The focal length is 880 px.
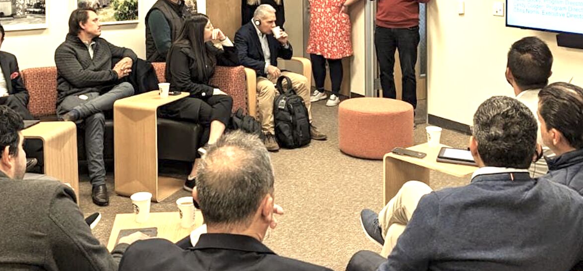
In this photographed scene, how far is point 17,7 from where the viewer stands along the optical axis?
22.1 feet

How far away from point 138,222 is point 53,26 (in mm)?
3612

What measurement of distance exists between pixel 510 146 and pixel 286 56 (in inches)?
224

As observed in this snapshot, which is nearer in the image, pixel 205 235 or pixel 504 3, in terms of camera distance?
pixel 205 235

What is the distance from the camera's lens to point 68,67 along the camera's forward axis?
20.5ft

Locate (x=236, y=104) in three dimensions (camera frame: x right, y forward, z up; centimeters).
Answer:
(-44, 705, 25)

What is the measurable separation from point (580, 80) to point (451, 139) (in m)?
1.34

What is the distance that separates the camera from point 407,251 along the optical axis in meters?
2.33

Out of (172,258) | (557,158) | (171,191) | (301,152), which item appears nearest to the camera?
(172,258)

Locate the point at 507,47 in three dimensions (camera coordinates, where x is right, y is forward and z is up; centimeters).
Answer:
(174, 712, 71)

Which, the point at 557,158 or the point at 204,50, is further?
the point at 204,50

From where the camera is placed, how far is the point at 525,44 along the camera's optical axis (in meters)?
4.23

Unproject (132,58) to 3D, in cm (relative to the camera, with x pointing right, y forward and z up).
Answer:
(-123, 673, 59)

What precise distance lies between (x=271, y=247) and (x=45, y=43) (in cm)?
307

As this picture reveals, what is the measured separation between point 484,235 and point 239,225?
0.64 meters

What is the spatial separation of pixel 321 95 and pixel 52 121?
3.64m

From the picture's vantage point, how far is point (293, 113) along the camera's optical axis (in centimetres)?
735

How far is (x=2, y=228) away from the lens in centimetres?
230

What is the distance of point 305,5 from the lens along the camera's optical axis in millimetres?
10110

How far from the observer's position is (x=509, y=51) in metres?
4.27

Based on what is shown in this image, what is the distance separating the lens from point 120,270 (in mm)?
2131

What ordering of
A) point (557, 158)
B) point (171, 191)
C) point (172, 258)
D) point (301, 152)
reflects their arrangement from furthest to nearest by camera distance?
point (301, 152), point (171, 191), point (557, 158), point (172, 258)

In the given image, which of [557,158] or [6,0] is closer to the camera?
[557,158]
